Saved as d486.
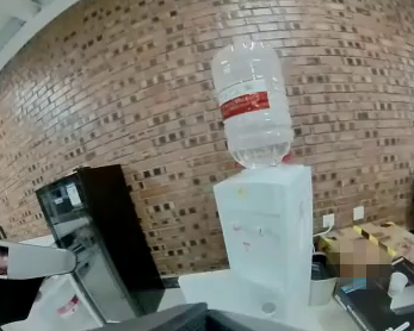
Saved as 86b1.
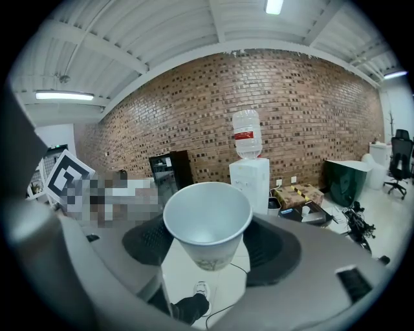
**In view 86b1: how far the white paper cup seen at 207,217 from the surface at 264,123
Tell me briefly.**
About 132.3 cm, straight-line.

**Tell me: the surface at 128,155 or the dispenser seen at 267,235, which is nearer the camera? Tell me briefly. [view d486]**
Closer: the dispenser seen at 267,235

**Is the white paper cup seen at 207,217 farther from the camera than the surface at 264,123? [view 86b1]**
nope

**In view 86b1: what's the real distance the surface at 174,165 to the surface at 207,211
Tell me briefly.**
Around 99.9 cm, point to point.

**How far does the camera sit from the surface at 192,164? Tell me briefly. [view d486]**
Estimated at 107.0 cm.

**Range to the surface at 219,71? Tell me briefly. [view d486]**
It's roughly 61.6 cm from the lens.

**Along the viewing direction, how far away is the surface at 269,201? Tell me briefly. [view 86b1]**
112.2 cm.

